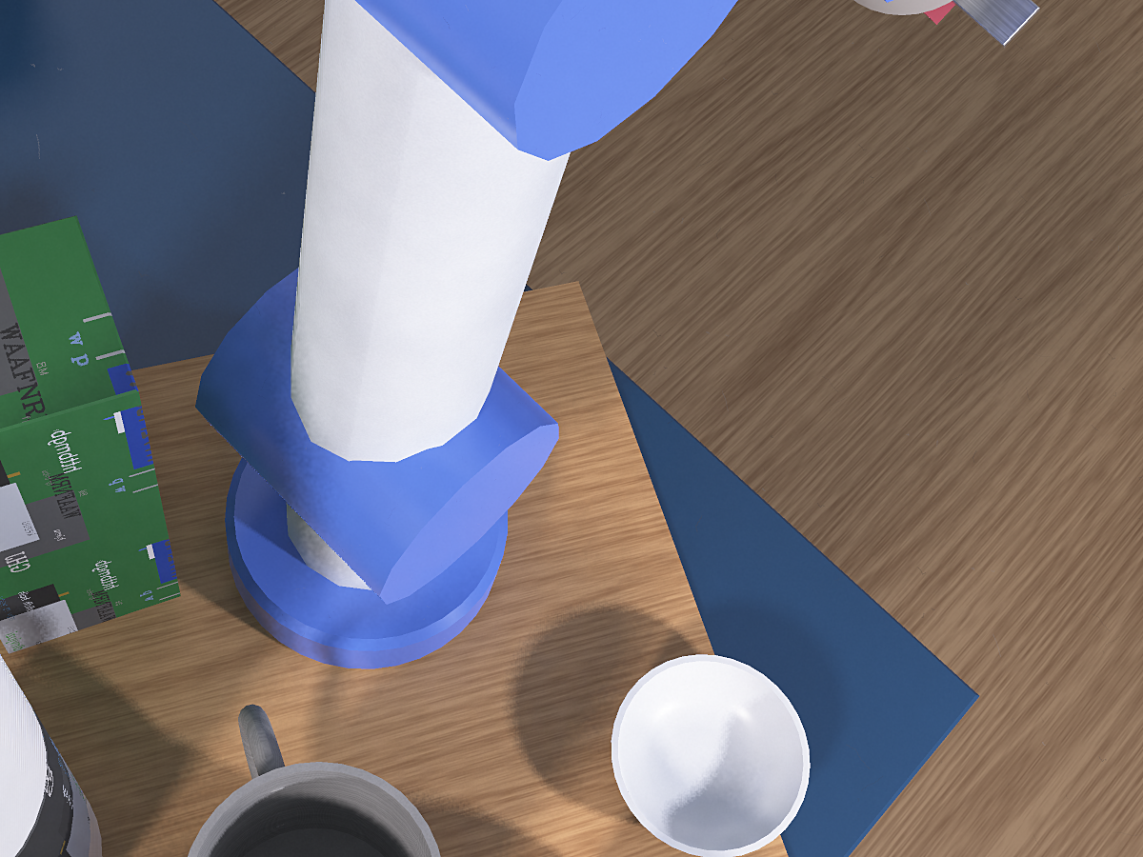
Between the mug @ [310, 808] and pixel [380, 271], the nearer to the camera turns out to be pixel [380, 271].
The real-world distance between the mug @ [310, 808] and the bowl @ [710, 756] is approximately 182 millimeters.
The direct distance between pixel [44, 528] and pixel [57, 439] works out to 68 millimeters.
Depth-wise, of the bowl @ [710, 756] and pixel [472, 256], the nearer is pixel [472, 256].
Of pixel [984, 839] and pixel [44, 528], the shallower in depth is pixel [44, 528].
Pixel [555, 13] lies at roughly 294 millimeters from the camera.
Of pixel [57, 439] and pixel [531, 137], the one nearer the lens is pixel [531, 137].
